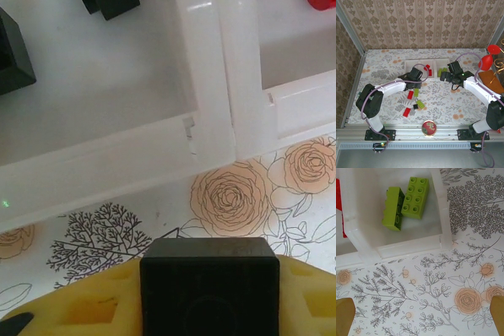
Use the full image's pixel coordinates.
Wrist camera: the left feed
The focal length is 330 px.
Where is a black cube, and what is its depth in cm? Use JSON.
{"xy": [210, 293], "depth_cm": 7.3}
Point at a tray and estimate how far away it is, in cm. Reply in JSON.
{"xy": [85, 169], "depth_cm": 11.6}
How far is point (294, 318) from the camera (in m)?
0.06
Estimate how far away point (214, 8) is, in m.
0.09
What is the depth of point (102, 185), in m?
0.12
